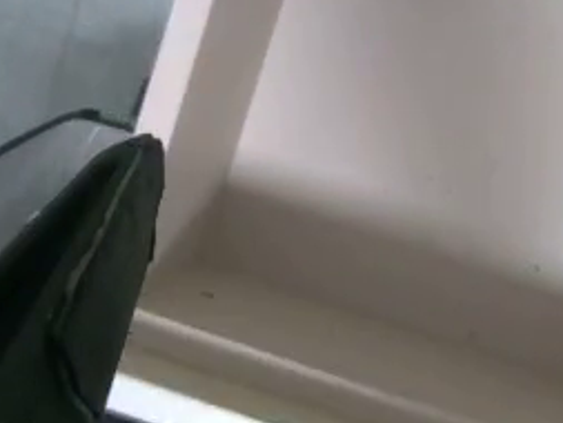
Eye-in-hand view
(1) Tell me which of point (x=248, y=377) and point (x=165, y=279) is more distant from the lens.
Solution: point (x=165, y=279)
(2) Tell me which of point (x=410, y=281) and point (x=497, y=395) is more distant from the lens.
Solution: point (x=410, y=281)
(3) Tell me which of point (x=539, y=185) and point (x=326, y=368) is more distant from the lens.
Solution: point (x=539, y=185)
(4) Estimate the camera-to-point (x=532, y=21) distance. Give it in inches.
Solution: 18.0 in
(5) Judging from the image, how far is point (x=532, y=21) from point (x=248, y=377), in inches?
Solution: 11.5 in
